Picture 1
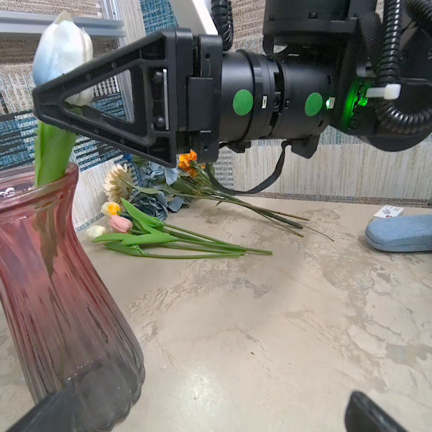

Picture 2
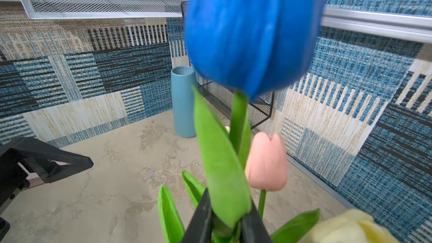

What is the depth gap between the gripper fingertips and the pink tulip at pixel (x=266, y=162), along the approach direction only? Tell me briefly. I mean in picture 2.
That'd be 30 mm.
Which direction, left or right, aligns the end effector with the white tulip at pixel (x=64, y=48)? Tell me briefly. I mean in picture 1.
Left, that's it.
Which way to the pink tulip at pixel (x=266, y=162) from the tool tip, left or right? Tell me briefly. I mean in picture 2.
Pretty sure it's right.
